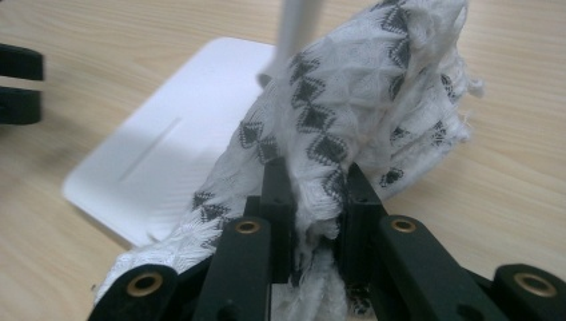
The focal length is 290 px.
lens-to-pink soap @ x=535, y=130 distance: not in frame
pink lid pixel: not in view
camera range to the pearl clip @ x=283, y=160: not found
the spot at pixel x=136, y=169 camera distance: 17.6cm
viewer distance to the cloth @ x=347, y=114: 7.9cm
the spot at pixel x=52, y=265 depth (from camera): 16.5cm
